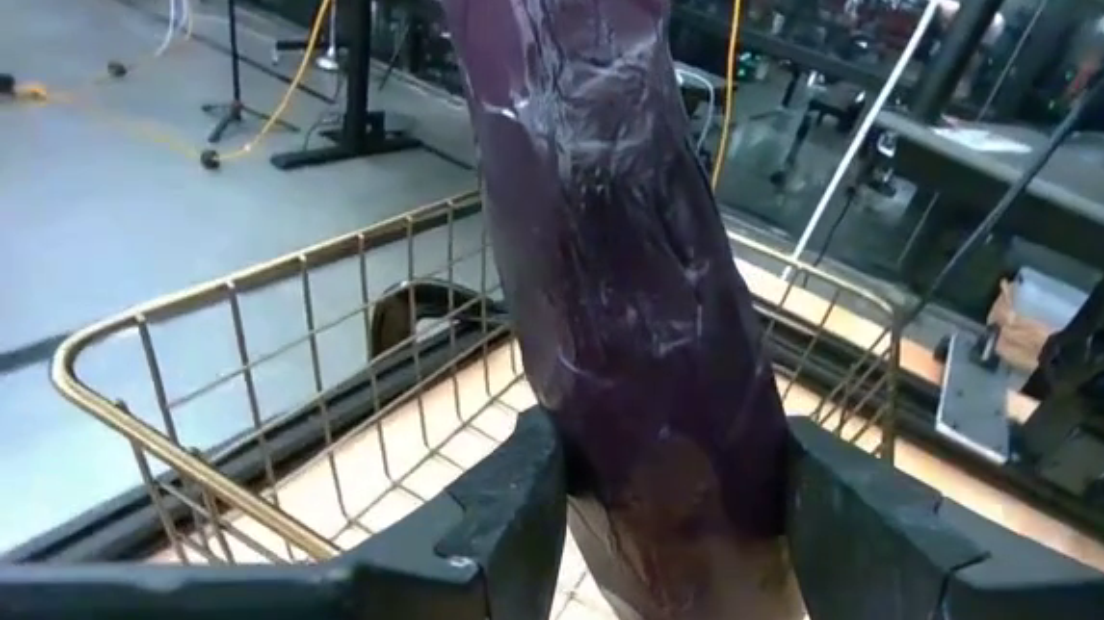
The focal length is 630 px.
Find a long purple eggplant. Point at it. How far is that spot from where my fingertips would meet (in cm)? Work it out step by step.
Where the fingertips would meet: pixel (679, 442), depth ≈ 11.0 cm
Long purple eggplant: pixel (627, 310), depth ≈ 8.6 cm
Ahead = object depth − fingertip depth = 8.6 − 11.0 = -2.4 cm
Right of the fingertips ≈ -0.9 cm
Down from the fingertips ≈ -2.2 cm
Total distance = √(ahead² + right² + down²) = √((-2.4)² + (-0.9)² + (-2.2)²) = 3.4 cm
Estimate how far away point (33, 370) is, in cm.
131.9
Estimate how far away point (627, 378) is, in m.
0.088
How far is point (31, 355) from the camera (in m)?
1.351
